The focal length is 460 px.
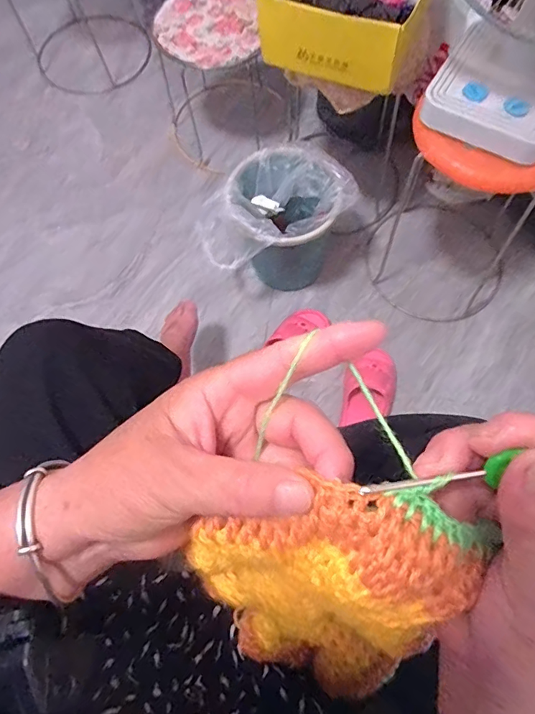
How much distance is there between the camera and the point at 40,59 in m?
1.650

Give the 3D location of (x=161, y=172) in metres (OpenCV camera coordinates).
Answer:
(-0.303, -0.534, 1.389)

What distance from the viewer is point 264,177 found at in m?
1.068

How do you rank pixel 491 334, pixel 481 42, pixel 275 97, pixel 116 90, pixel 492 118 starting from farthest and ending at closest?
pixel 116 90, pixel 275 97, pixel 491 334, pixel 481 42, pixel 492 118

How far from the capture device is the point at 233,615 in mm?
335

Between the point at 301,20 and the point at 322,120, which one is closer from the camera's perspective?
the point at 301,20

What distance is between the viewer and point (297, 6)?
0.784m

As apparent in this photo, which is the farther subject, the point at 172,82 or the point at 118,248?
the point at 172,82

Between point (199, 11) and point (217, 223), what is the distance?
64.1 centimetres

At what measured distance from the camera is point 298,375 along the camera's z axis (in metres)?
0.191

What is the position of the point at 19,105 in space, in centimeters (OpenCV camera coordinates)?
(-79.2, -80.3, 158.1)

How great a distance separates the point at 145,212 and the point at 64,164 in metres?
0.322

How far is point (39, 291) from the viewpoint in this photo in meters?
1.254

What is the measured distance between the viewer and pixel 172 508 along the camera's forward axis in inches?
6.81

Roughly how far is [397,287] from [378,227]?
20.0 centimetres

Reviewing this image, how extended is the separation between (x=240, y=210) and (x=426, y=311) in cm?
52.9

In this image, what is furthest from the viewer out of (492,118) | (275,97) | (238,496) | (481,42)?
(275,97)

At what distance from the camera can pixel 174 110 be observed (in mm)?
1463

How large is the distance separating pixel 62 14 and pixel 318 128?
4.574 feet

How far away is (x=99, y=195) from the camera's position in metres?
1.368

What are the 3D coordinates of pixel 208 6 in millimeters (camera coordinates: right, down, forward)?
(-147, -907, 1250)

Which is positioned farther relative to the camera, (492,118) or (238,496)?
(492,118)

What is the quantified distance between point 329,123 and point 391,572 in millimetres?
1479
